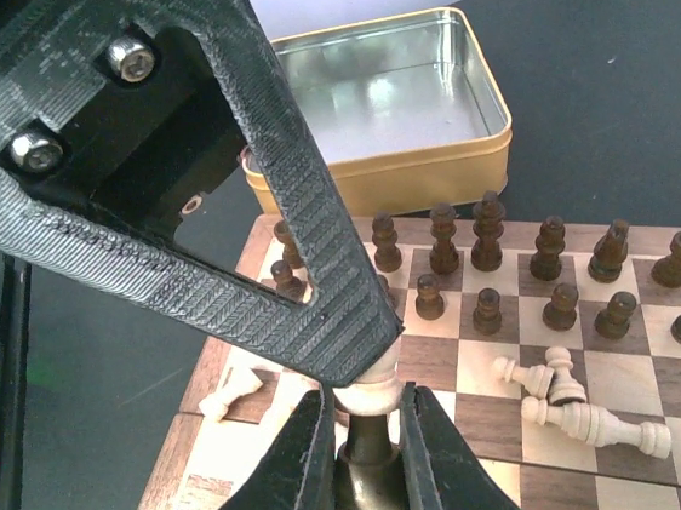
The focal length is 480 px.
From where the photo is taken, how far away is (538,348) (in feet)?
0.780

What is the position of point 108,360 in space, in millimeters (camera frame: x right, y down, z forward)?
(-152, 69, 313)

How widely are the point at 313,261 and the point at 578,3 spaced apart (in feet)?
1.782

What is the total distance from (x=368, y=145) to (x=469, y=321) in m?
0.198

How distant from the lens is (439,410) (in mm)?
78

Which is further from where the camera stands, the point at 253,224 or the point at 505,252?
the point at 253,224

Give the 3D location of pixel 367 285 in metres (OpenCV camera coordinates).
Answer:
(0.005, 0.005, 0.081)

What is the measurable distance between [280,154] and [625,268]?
246 mm

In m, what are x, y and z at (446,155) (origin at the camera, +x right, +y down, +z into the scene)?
(0.068, -0.064, 0.301)

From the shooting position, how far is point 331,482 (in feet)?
0.271

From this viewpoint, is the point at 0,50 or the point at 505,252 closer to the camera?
the point at 0,50

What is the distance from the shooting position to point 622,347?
0.754ft

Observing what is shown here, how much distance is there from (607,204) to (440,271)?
5.36 inches

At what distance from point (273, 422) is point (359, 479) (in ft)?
0.494

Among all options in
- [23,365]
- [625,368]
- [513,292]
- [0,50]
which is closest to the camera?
[0,50]

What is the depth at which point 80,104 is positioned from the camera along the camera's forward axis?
75 mm

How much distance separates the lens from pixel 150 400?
0.949 ft

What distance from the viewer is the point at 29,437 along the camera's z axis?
0.289 m

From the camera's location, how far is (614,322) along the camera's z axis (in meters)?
0.225

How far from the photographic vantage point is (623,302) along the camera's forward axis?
0.711ft

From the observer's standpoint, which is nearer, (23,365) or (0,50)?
(0,50)

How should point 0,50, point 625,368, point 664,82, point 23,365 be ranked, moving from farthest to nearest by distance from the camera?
point 664,82, point 23,365, point 625,368, point 0,50

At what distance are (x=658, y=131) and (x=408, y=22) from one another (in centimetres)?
22.2
